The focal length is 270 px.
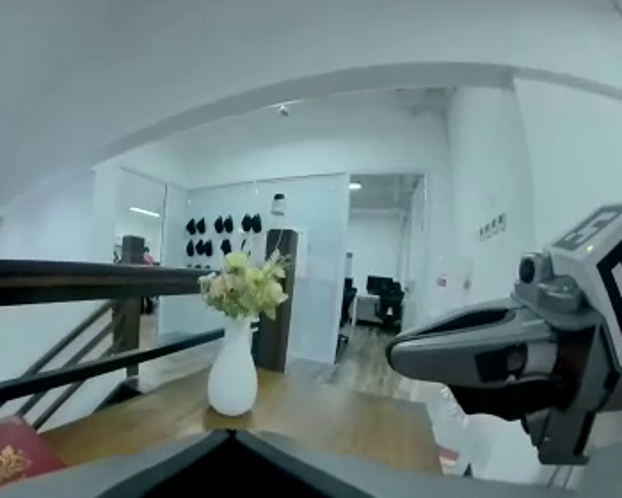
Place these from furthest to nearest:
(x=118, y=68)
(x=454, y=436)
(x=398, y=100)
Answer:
1. (x=398, y=100)
2. (x=118, y=68)
3. (x=454, y=436)

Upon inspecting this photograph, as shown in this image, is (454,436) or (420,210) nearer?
(454,436)

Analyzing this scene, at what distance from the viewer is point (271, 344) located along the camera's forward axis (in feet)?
4.567

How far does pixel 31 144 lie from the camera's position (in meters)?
2.292

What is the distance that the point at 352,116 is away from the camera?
11.437ft

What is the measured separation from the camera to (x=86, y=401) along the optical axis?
4.404 ft

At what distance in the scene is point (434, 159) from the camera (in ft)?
10.574

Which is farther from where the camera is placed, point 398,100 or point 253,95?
point 398,100

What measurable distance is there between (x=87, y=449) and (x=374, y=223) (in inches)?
195.92

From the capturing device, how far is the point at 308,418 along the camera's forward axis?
1.595 feet

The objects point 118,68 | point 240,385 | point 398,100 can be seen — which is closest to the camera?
point 240,385

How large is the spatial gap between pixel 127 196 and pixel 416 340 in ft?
12.900

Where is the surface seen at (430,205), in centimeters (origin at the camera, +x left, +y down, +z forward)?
(-136.3, -51.1, 315.6)

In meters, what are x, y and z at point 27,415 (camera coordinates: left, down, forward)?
(1.806, 1.045, 0.867)

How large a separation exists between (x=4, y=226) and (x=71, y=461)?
5.776 metres

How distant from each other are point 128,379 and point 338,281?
2.598 meters

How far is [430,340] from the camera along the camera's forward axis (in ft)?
0.568

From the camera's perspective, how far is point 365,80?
5.000 feet

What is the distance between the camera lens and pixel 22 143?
7.719 feet

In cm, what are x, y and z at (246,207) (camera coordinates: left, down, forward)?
(88.9, -61.0, 375.3)

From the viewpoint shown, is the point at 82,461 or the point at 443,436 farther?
the point at 443,436

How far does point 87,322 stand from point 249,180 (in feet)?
9.305

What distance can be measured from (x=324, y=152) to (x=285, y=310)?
2608mm
